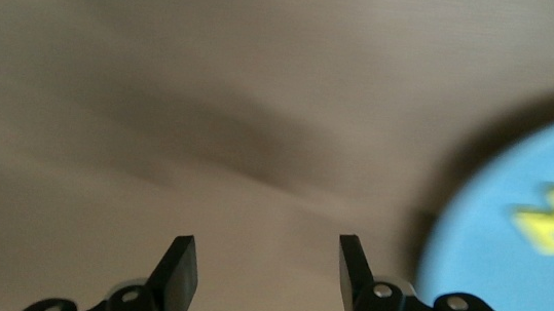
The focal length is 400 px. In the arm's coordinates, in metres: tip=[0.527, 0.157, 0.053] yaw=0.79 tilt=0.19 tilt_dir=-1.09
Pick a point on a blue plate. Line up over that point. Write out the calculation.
Blue plate: at (527, 237)
Where the gripper would land: (278, 186)
Error right in the picture ≈ 0.137 m
Error up in the picture ≈ -0.028 m
Picture right, in the arm's axes = (cos(yaw), sin(yaw)) = (cos(0.79), sin(0.79)) = (0.704, 0.710)
Picture up, in the arm's axes = (-sin(yaw), cos(yaw)) = (-0.710, 0.704)
Move = error right * picture right + error up * picture up = 0.137 * (0.704, 0.710) + (-0.028) * (-0.710, 0.704) = (0.116, 0.078) m
Goal = tip + move = (0.527, 0.157) + (0.116, 0.078) = (0.643, 0.235) m
Distance to move = sqrt(0.116^2 + 0.078^2) = 0.140 m
Lined up to begin with (within 0.02 m)? 0.140 >= 0.02, so no
